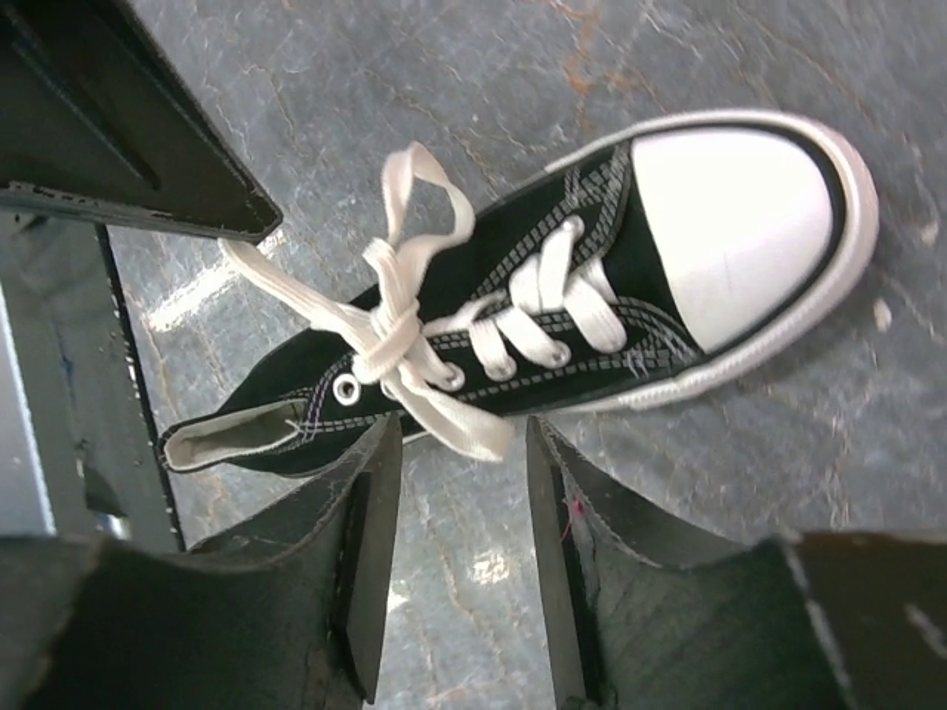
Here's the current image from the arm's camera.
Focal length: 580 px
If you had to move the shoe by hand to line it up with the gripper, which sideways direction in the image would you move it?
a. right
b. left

b

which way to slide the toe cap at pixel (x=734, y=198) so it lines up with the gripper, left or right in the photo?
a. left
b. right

a

